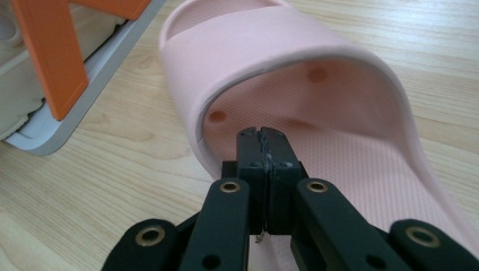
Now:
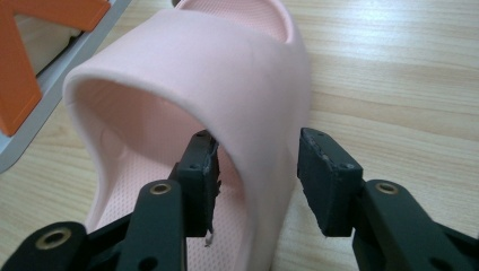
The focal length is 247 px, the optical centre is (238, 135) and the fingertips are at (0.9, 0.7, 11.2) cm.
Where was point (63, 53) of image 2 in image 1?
[108, 41]
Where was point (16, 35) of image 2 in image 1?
[69, 22]
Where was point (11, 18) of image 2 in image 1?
[66, 5]
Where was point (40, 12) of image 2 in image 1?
[90, 2]
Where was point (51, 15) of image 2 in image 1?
[100, 4]
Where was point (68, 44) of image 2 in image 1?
[113, 32]
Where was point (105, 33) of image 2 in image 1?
[148, 22]
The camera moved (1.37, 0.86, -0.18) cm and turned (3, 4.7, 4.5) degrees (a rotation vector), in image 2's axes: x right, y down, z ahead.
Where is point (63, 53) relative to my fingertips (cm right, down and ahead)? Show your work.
In image 1: (108, 41)
Lens distortion: small
Corrected for the turn = (108, 41) rotated by (-3, -4.7, -4.5) degrees = (77, 63)
Parallax in x = 77 - 63 = 14 px
Pixels from centre = 77 - 238 = -161 px
Depth = (focal length × move right - pixels from centre × move ahead) / parallax = (247 × 1.37 - (-161) × (-0.18)) / 14 = (338.39 - 28.98) / 14 = 309.41 / 14 = 22.1 cm
Right of the camera ≈ -15.9 cm
Down from the camera ≈ -7.4 cm
Offset = (right, down, depth) - fingertips = (-15.9, -7.4, 22.1) - (0.9, 0.7, 11.2) = (-16.8, -8.1, 10.9) cm
Between the fingers? no
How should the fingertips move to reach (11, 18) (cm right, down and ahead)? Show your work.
In image 1: (66, 5)
Lens distortion: small
Corrected for the turn = (66, 5) rotated by (-3, -4.7, -4.5) degrees = (29, 28)
Parallax in x = 29 - 11 = 18 px
Pixels from centre = 29 - 238 = -209 px
Depth = (focal length × move right - pixels from centre × move ahead) / parallax = (247 × 1.37 - (-209) × (-0.18)) / 18 = (338.39 - 37.62) / 18 = 300.77 / 18 = 16.7 cm
Right of the camera ≈ -15.5 cm
Down from the camera ≈ -8.0 cm
Offset = (right, down, depth) - fingertips = (-15.5, -8.0, 16.7) - (0.9, 0.7, 11.2) = (-16.4, -8.7, 5.5) cm
Between the fingers? no
